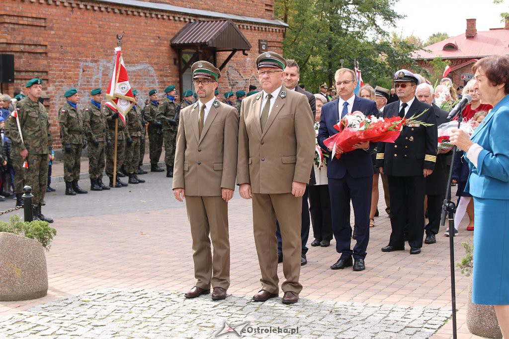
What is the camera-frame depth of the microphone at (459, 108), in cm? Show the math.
Edge pixels: (469, 95), (448, 120)
Real size across the line of sight: about 23.7 cm
Size in the image = sqrt((469 - 448)^2 + (120 - 95)^2) = 33 px
Focal length: about 610 px
Distance from the camera = focal length * real size / size in the image = 610 * 23.7 / 33 = 438.1 cm
